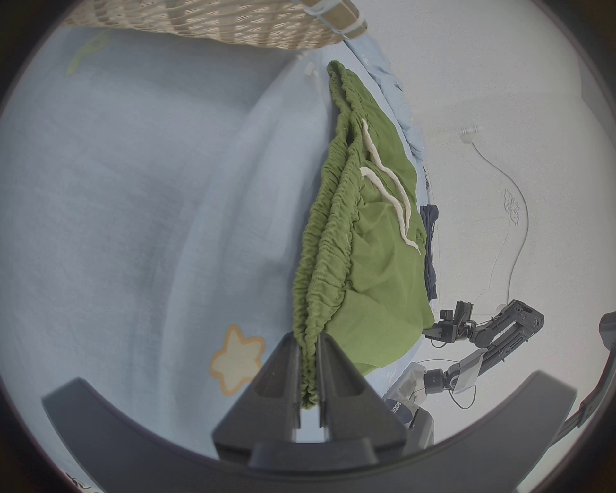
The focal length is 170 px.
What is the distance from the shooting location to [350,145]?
124mm

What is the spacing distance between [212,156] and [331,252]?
0.260ft

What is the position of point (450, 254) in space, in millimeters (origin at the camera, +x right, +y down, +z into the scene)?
(844, 45, 793)

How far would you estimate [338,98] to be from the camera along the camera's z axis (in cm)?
14.5

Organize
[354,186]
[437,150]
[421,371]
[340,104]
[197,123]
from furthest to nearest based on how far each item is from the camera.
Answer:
[437,150] > [421,371] > [340,104] > [354,186] > [197,123]

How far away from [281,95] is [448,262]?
1.111m

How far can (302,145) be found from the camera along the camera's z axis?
0.372 feet

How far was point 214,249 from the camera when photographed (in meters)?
0.067

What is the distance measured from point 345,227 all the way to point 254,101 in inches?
3.92

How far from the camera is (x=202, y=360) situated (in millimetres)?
57

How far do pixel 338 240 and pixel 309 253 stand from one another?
0.019 m

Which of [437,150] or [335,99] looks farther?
[437,150]

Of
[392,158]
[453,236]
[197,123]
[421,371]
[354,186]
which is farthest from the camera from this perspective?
[453,236]

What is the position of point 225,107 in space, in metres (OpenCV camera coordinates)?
(-0.046, -0.077, 0.069)

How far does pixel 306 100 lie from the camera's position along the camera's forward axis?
12.2cm

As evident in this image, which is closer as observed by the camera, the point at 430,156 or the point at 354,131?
the point at 354,131

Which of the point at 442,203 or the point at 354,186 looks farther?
the point at 442,203

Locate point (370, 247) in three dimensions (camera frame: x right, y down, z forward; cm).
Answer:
(4.7, 0.0, 12.2)

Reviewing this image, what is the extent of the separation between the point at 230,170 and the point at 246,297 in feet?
0.205

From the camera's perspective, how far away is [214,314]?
0.212 ft

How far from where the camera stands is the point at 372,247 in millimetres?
125

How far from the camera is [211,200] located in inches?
2.58
